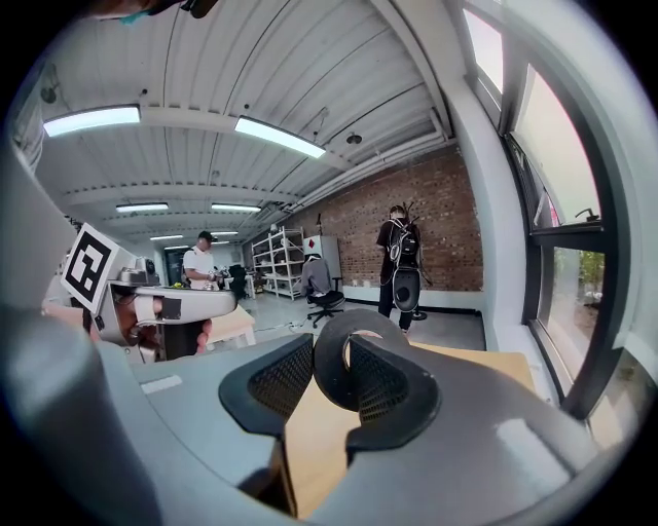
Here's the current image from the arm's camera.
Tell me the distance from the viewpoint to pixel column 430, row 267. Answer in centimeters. approximately 223.0 centimeters
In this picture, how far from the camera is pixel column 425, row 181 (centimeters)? approximately 209.7 centimeters
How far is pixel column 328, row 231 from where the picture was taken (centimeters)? approximately 379.3 centimeters
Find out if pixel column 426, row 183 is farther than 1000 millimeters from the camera yes
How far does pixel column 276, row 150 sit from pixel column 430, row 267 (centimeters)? approximately 320.3 centimeters
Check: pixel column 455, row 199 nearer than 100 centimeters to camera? no
